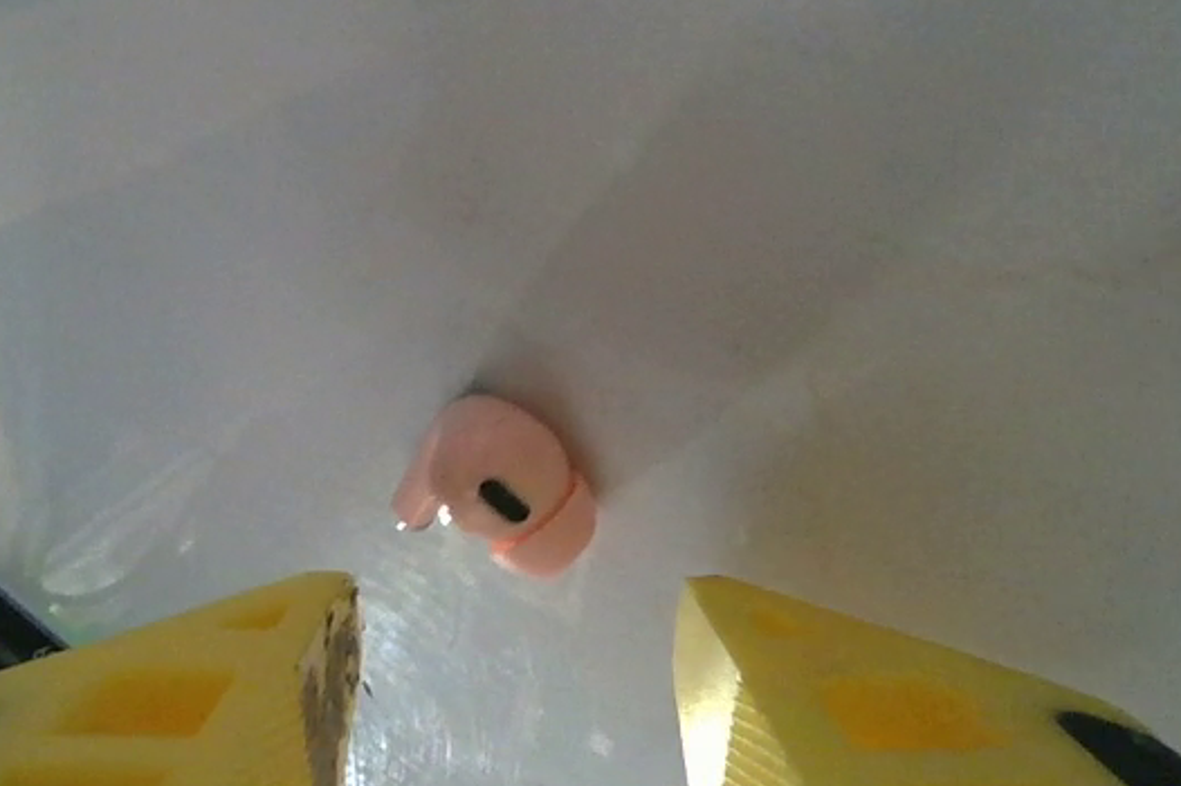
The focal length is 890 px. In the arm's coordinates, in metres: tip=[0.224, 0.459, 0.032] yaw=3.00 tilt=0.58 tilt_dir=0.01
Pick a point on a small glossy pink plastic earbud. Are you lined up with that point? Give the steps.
Small glossy pink plastic earbud: at (492, 468)
Where the gripper would land: (554, 568)
Error right in the image ≈ -0.007 m
Error up in the image ≈ 0.012 m
Image right, in the arm's axes = (cos(yaw), sin(yaw)) = (cos(3.00), sin(3.00)) = (-0.990, 0.141)
Image up, in the arm's axes = (-sin(yaw), cos(yaw)) = (-0.141, -0.990)
Move = error right × image right + error up × image up = -0.007 × (-0.990, 0.141) + 0.012 × (-0.141, -0.990) = (0.005, -0.013) m
New position = tip + move = (0.224, 0.459) + (0.005, -0.013) = (0.229, 0.446) m
Length of the move = √(0.005² + (-0.013)²) = 0.014 m
Lined up (within 0.02 m)? 0.014 < 0.02, so yes
